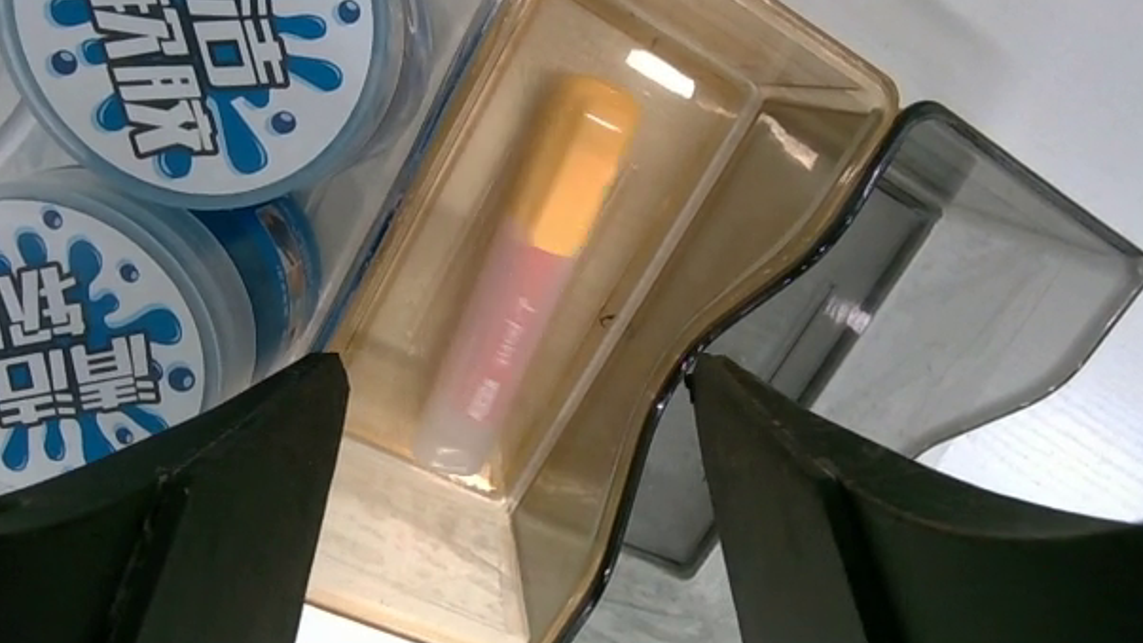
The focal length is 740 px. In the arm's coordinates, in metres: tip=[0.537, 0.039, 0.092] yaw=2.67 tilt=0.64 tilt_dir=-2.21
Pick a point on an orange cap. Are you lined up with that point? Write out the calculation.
Orange cap: at (586, 124)
Going straight down, the gripper lands at: (496, 285)
Error right in the picture ~ 0.025 m
Error up in the picture ~ 0.046 m
Picture right, in the arm's axes = (cos(yaw), sin(yaw)) = (cos(2.67), sin(2.67)) = (-0.891, 0.454)
Picture up, in the arm's axes = (-sin(yaw), cos(yaw)) = (-0.454, -0.891)
Move = error right * picture right + error up * picture up = 0.025 * (-0.891, 0.454) + 0.046 * (-0.454, -0.891) = (-0.043, -0.030) m
New position = tip + move = (0.537, 0.039) + (-0.043, -0.030) = (0.494, 0.009) m
Length of the move = sqrt((-0.043)**2 + (-0.030)**2) = 0.052 m
Lined up (within 0.02 m)? 0.052 >= 0.02, so no
